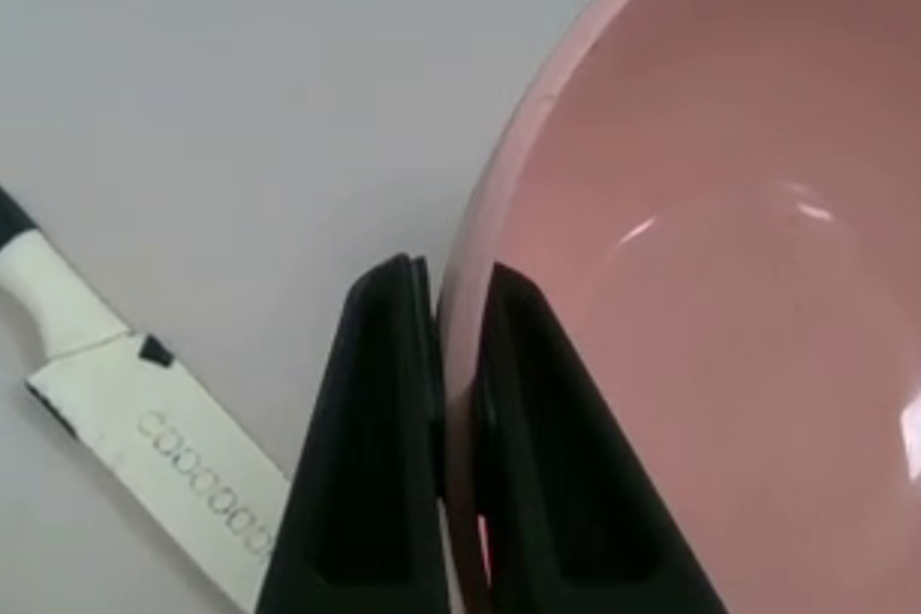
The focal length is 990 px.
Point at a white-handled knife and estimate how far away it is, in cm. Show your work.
Pixel: (121, 395)
Endpoints: (33, 390), (113, 312)
Apparent span = sqrt((113 - 33)^2 + (390 - 312)^2) = 112 px
True span ≈ 3.8 cm
Depth = focal length * true span / apparent span = 990 * 3.8 / 112 = 33.6 cm
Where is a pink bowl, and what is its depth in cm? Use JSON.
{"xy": [910, 191], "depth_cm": 15.6}
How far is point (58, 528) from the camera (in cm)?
32.3
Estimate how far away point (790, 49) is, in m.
0.141
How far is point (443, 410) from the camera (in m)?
0.104
